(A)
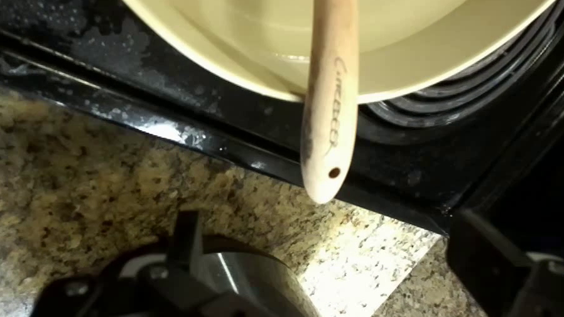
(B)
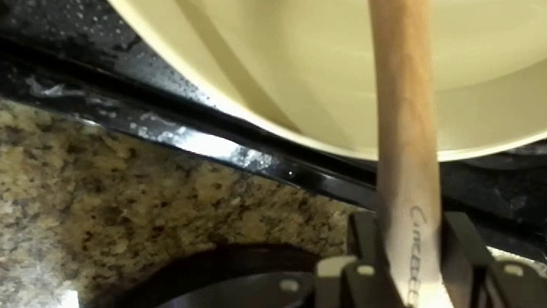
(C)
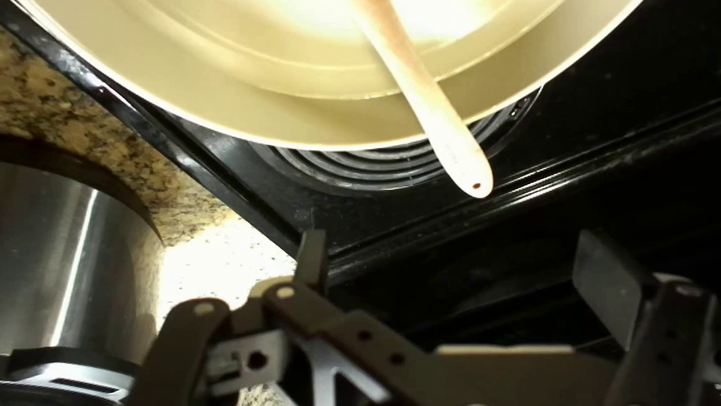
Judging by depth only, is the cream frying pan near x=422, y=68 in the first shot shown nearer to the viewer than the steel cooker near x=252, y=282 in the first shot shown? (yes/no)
Yes
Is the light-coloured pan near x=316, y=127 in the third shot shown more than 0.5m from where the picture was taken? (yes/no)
No
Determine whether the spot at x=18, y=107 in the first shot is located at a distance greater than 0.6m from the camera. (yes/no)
No
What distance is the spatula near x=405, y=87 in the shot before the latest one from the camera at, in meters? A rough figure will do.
I'd estimate 0.16m.
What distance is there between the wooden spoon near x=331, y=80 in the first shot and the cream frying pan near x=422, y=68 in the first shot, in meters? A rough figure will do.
Just about 0.08m.
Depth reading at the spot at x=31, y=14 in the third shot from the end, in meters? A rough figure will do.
Depth: 0.20m.
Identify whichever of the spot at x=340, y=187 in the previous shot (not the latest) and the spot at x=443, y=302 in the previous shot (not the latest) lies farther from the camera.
The spot at x=340, y=187 in the previous shot (not the latest) lies farther out.
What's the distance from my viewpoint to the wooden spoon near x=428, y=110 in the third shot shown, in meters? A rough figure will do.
It's 0.24m away.
